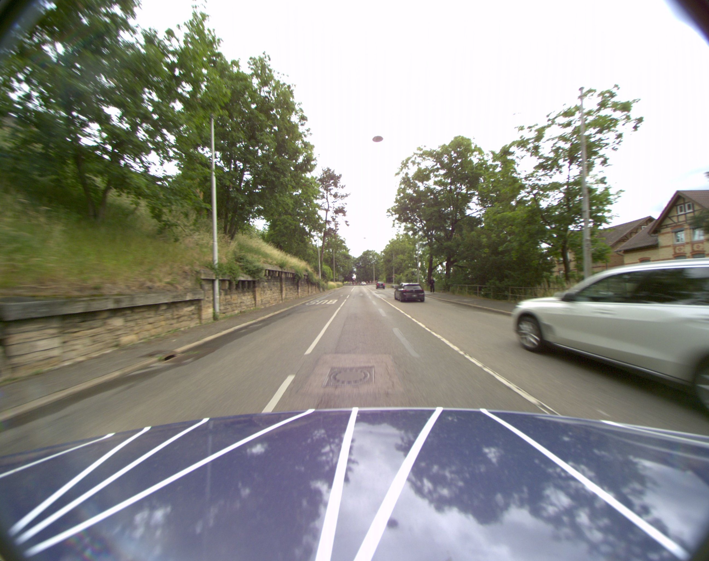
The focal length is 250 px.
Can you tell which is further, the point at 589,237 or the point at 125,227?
the point at 589,237

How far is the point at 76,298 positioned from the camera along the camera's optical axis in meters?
5.17

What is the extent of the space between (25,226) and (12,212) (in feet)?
1.31

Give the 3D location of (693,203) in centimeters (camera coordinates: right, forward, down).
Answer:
(3182, 2348, -755)

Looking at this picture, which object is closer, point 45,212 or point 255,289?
point 45,212

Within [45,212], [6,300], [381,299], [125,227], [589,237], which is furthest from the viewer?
[381,299]

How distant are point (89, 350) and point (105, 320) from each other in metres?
0.70

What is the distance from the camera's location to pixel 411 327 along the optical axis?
365 inches

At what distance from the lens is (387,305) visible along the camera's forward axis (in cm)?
1784

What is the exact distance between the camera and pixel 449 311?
14.4 metres

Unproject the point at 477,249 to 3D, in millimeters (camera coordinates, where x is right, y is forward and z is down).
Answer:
(9345, 19166, -2581)

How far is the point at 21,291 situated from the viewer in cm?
464

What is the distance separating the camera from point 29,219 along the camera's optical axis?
6782 millimetres

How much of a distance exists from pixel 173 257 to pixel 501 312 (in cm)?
1441

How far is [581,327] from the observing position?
400 cm

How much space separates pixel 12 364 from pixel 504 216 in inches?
711

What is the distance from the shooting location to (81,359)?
5.18 meters

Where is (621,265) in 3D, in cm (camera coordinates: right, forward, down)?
(3583, 3358, -236)

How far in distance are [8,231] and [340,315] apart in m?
10.3

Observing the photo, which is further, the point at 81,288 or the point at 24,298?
the point at 81,288

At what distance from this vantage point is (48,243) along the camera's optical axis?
589 centimetres

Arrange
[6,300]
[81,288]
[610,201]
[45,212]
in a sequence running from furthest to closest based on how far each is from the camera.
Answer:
[610,201] > [45,212] > [81,288] > [6,300]

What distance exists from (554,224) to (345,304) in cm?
1308
